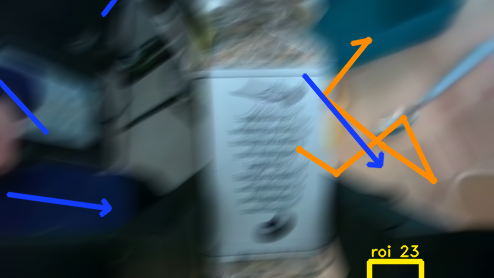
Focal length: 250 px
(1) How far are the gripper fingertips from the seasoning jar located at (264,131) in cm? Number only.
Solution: 3.3
